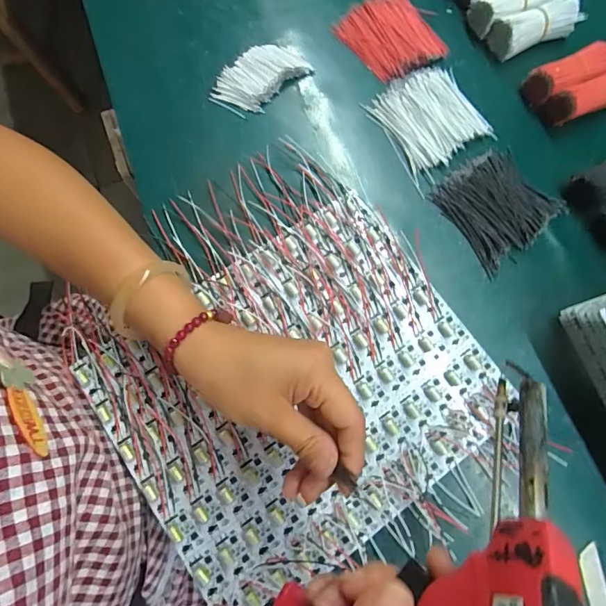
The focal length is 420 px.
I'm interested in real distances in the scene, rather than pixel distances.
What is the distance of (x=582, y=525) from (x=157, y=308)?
366 millimetres

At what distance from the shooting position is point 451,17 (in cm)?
45.0

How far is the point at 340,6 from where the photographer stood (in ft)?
1.439

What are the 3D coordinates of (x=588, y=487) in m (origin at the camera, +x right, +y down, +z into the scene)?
(0.233, 0.151, 0.340)

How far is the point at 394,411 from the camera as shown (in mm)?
345

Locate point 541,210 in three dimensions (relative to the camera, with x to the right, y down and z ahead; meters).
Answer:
(0.221, -0.086, 0.386)

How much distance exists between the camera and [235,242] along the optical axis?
368 millimetres

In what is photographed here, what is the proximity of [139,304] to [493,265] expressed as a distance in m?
0.302

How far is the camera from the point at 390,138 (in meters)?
0.410

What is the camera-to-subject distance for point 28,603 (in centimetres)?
18.4

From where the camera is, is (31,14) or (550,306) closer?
(550,306)

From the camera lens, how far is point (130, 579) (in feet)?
1.012

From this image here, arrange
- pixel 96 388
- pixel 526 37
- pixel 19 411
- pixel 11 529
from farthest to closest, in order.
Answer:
1. pixel 526 37
2. pixel 96 388
3. pixel 19 411
4. pixel 11 529

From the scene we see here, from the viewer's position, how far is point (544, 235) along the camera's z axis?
38.5cm

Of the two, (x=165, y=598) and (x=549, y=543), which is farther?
(x=165, y=598)

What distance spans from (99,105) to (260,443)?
1239 mm

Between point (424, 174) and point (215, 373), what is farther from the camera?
point (424, 174)

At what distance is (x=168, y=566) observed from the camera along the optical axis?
374 mm

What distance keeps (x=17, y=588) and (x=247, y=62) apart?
1.413ft

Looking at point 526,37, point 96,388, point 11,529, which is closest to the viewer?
point 11,529

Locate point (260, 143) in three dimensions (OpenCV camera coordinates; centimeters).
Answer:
(-4.1, -15.2, 39.8)

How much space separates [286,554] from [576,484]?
0.789ft

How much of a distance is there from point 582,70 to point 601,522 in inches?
16.06
